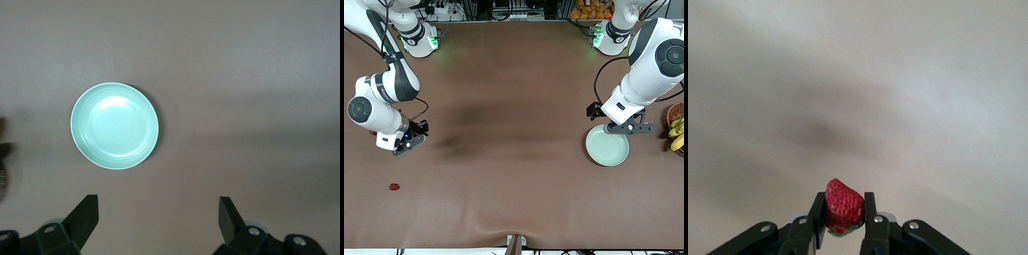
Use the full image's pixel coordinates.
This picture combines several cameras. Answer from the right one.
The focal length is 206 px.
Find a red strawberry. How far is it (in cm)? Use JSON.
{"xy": [843, 206], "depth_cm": 13.3}
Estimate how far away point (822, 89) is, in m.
0.27
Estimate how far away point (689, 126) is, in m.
0.30
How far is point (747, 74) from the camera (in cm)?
28.0
